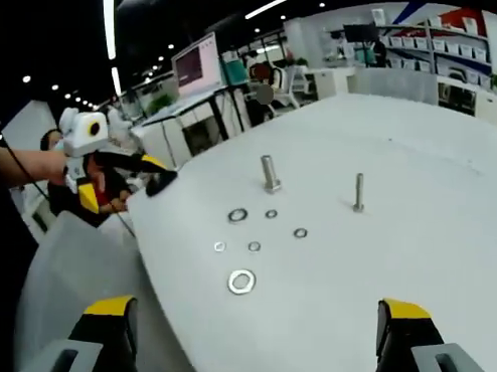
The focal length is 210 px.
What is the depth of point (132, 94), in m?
3.20
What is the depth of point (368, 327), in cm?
15.6
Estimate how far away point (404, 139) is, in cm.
40.7
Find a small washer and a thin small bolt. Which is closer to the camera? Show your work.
Small washer: at (238, 291), depth ≈ 23.5 cm
Thin small bolt: at (273, 184), depth ≈ 36.2 cm
Depths: 23.5 < 36.2
Closer to the camera: small washer
